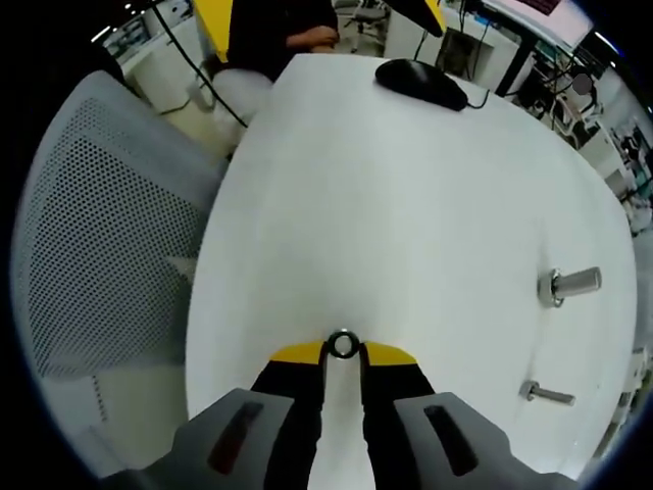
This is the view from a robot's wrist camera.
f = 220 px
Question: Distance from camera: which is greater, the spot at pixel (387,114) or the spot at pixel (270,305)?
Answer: the spot at pixel (387,114)

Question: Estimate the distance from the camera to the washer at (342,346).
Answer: 11.9 centimeters

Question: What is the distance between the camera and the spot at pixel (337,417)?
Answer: 10.8 centimeters

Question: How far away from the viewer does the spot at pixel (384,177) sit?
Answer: 15.2 centimeters

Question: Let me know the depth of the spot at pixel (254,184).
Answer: 15.2 centimeters

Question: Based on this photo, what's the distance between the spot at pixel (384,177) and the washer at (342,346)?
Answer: 12.0 centimeters

